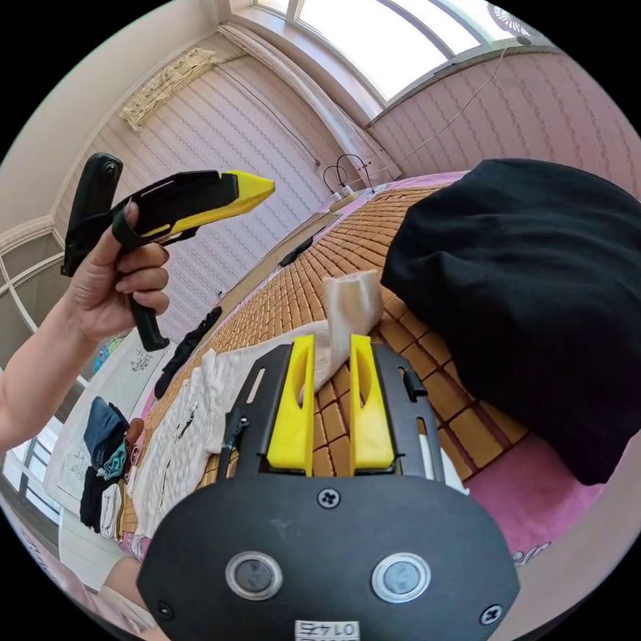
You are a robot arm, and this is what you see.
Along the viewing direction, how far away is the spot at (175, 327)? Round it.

around 186 cm

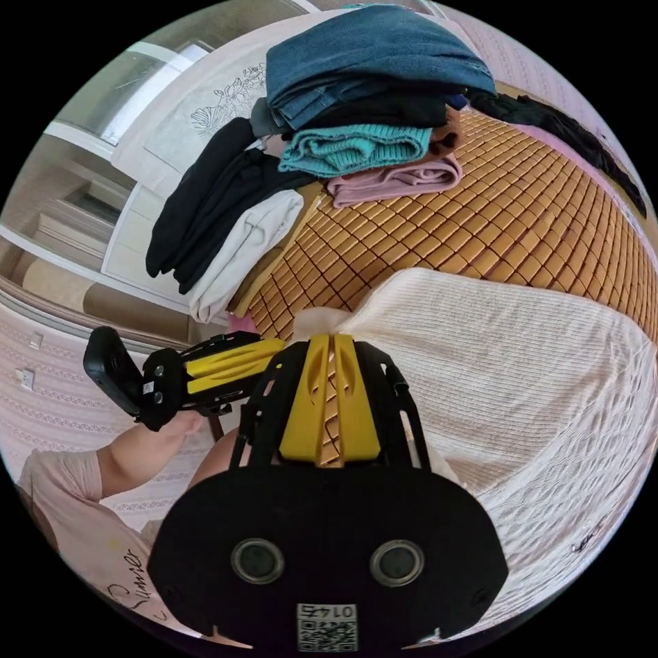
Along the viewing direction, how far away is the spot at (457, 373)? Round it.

around 11 cm

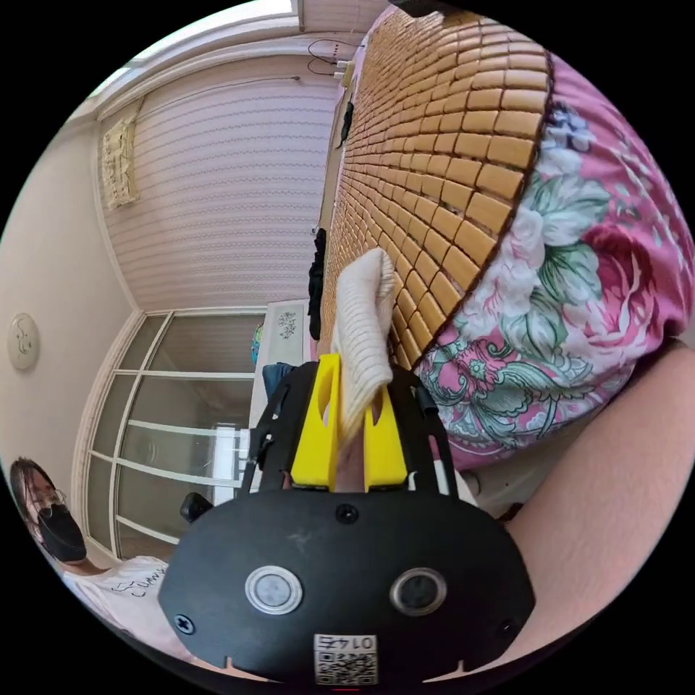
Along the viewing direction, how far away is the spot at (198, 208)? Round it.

around 118 cm

